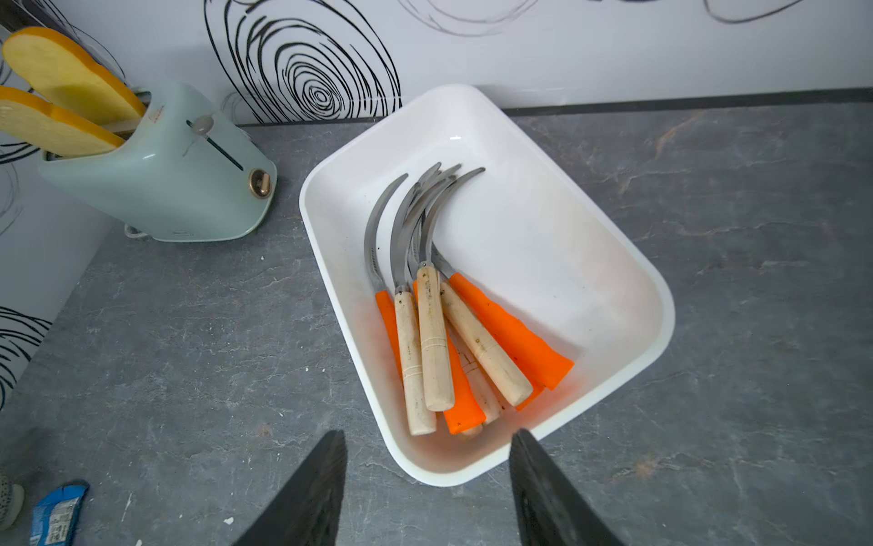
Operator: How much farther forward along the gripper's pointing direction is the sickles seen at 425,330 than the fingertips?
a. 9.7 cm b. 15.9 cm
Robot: b.
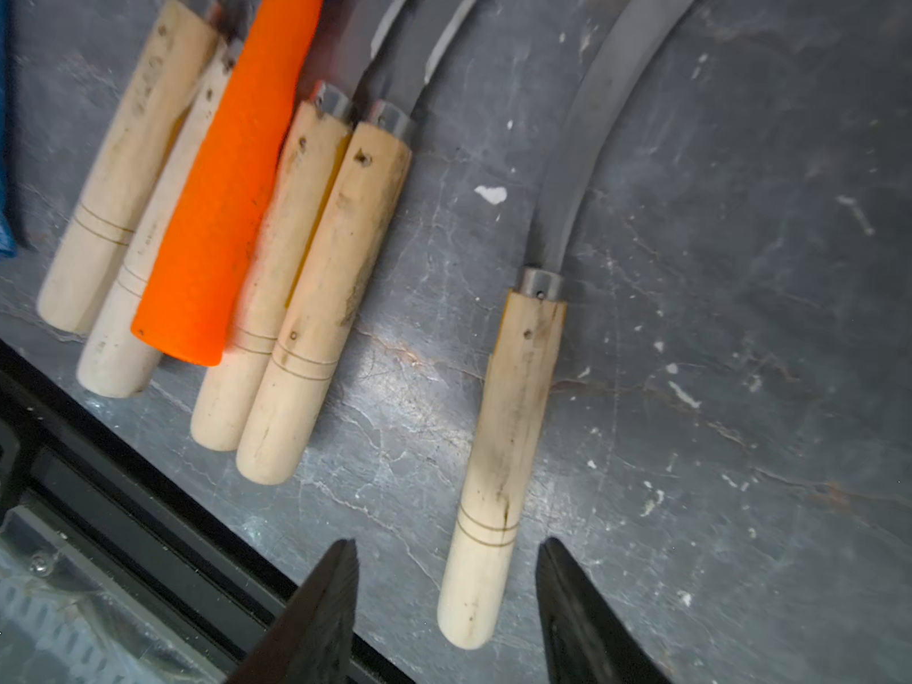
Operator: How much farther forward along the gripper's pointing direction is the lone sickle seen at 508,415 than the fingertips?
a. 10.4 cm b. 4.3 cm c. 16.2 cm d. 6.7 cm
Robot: b.
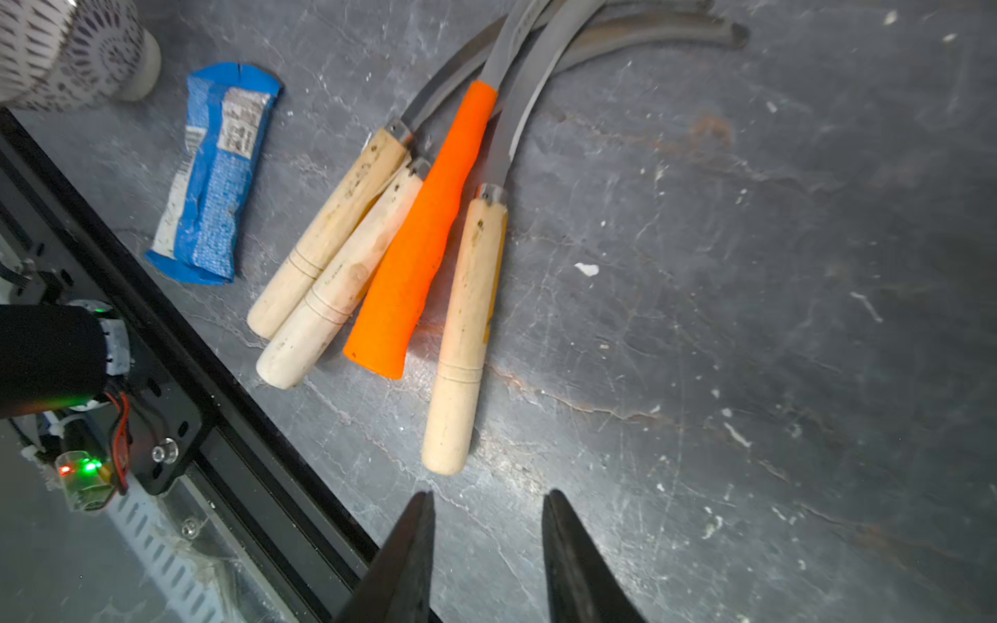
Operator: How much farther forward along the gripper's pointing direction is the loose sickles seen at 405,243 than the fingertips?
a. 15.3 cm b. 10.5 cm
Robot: b.
